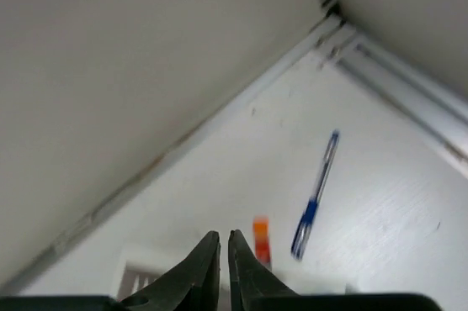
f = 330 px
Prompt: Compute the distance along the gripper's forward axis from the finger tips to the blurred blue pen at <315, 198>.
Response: 148 millimeters

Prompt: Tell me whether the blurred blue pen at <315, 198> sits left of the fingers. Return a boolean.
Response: False

